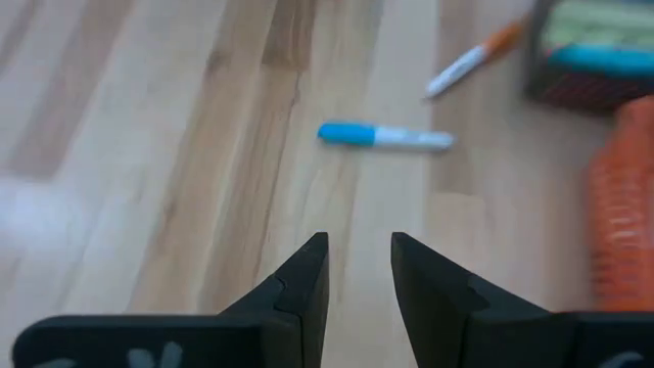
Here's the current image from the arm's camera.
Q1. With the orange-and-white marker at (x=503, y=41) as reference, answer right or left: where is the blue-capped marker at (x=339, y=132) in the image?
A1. left

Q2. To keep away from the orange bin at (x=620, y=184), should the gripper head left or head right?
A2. left

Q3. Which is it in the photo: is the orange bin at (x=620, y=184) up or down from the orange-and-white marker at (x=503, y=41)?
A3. down

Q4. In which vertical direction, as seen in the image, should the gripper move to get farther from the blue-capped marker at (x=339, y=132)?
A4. down

